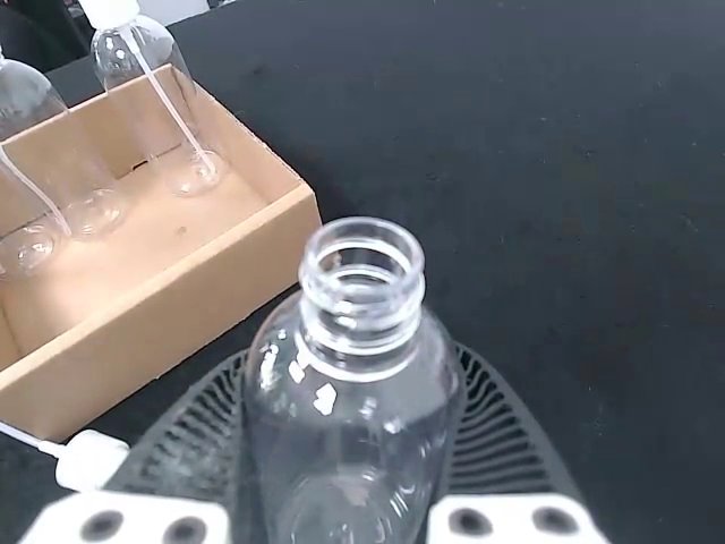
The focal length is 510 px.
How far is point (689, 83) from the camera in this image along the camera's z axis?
0.293 metres

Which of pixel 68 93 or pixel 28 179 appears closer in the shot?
pixel 28 179

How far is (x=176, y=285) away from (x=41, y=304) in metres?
0.108

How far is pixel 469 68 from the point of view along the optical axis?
12.71 inches

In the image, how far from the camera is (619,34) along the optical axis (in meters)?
0.323

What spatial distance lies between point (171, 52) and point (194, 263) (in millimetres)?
116

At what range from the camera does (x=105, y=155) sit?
0.958ft

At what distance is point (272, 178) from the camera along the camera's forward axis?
0.819 feet

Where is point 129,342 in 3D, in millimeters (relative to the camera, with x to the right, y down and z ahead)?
(-90, 30, 205)

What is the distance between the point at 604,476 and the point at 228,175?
9.21 inches

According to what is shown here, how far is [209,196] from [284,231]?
0.280 feet

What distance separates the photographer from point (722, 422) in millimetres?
193

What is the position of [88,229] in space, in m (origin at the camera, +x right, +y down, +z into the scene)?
(-0.144, -0.020, 0.279)

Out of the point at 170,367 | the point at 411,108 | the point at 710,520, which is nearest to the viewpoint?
the point at 710,520

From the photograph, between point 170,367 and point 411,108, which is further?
point 411,108

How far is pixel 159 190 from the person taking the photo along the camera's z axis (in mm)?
294

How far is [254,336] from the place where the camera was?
23.6cm

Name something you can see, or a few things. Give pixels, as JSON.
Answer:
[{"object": "clear bottle", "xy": [352, 387]}]
